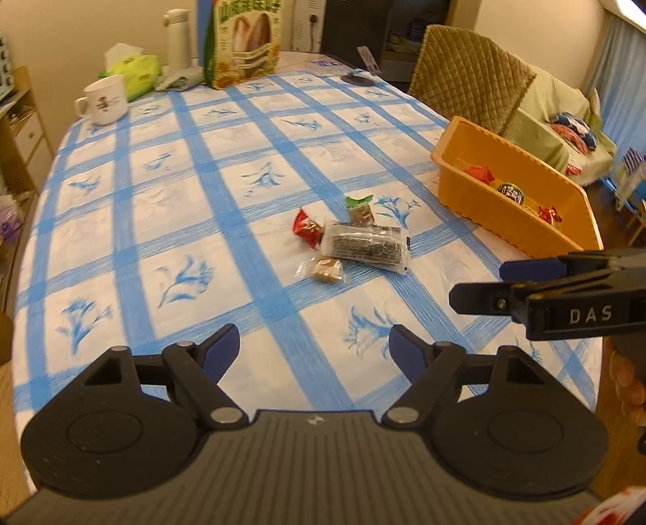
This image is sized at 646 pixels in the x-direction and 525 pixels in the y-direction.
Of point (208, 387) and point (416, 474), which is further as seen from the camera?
point (208, 387)

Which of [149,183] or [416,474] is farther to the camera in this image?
[149,183]

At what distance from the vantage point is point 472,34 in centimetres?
70.7

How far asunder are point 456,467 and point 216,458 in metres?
0.045

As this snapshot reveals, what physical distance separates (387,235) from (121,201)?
0.311 metres

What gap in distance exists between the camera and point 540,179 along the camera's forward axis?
38.8 centimetres

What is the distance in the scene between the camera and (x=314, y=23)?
2.975 feet

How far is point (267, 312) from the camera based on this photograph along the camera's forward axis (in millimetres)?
241

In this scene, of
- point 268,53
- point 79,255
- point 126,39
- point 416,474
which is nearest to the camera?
point 416,474

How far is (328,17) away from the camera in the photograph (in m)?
0.851

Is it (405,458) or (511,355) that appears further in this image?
(511,355)

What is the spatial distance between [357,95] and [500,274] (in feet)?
1.752

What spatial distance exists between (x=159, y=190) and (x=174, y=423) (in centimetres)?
33.8

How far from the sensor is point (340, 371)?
21.6 centimetres

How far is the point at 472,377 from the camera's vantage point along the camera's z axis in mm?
80

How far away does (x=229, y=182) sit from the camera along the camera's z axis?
0.345m

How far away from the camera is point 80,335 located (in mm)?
200

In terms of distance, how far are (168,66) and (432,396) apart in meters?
0.912

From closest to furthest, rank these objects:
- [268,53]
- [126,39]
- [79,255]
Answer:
[79,255] → [268,53] → [126,39]

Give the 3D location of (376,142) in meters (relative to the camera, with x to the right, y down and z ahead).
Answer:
(0.095, -0.177, 0.443)

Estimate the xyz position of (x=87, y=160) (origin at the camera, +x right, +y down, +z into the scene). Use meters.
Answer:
(-0.367, -0.152, 0.363)

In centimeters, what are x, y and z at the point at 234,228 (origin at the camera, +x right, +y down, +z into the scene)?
(-8.2, -2.8, 29.8)

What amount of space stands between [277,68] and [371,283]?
668 millimetres
